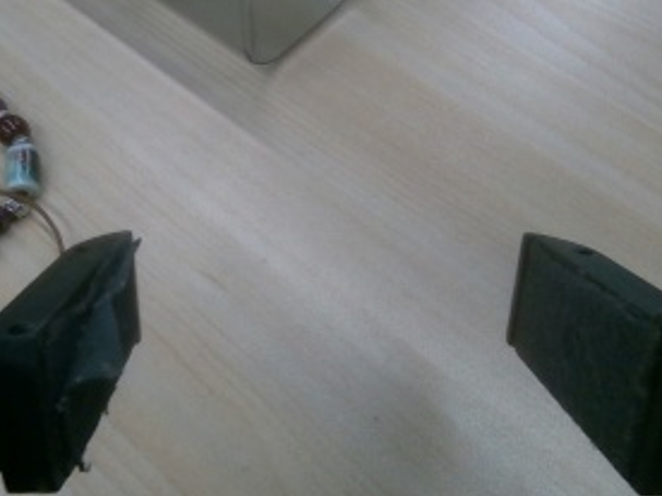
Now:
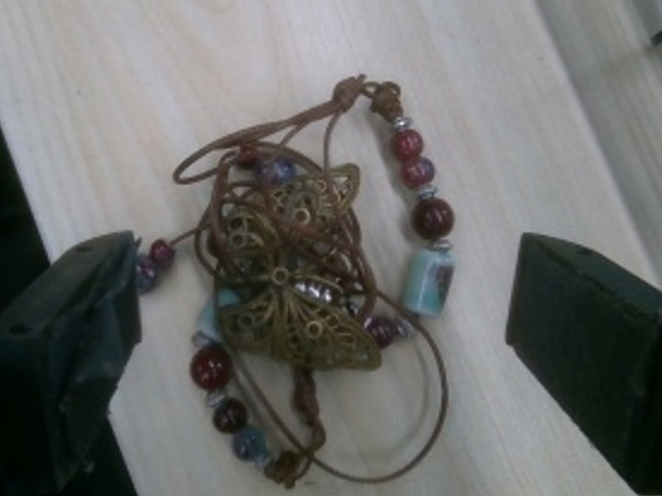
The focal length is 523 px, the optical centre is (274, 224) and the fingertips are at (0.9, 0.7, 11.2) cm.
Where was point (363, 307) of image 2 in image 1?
out of view
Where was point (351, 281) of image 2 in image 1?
out of view
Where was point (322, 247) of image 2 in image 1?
out of view
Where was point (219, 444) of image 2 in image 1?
out of view
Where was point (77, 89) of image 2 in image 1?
out of view
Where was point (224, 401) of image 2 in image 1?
out of view
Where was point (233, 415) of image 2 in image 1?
out of view
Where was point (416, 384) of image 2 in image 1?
[45, 246]
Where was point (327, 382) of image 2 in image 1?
out of view
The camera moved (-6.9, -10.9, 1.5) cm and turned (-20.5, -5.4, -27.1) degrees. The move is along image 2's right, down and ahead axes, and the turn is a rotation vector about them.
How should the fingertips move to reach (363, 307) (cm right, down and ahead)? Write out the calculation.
In image 1: out of view, so can't triangulate
Estimated depth ≈ 11.8 cm
Right of the camera = (x - centre x) * depth / focal length = (363 - 274) * 11.8 / 523 = 2.0 cm
Down from the camera = (y - centre y) * depth / focal length = (307 - 224) * 11.8 / 523 = 1.9 cm
From the fingertips = (right, down, depth) - fingertips = (2.0, 1.9, 11.8) - (0.9, 0.7, 11.2) = (1.1, 1.2, 0.6) cm
Between the fingers? maybe
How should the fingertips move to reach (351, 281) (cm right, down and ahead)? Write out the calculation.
In image 1: out of view, so can't triangulate
Estimated depth ≈ 11.8 cm
Right of the camera = (x - centre x) * depth / focal length = (351 - 274) * 11.8 / 523 = 1.7 cm
Down from the camera = (y - centre y) * depth / focal length = (281 - 224) * 11.8 / 523 = 1.3 cm
From the fingertips = (right, down, depth) - fingertips = (1.7, 1.3, 11.8) - (0.9, 0.7, 11.2) = (0.8, 0.6, 0.6) cm
Between the fingers? yes
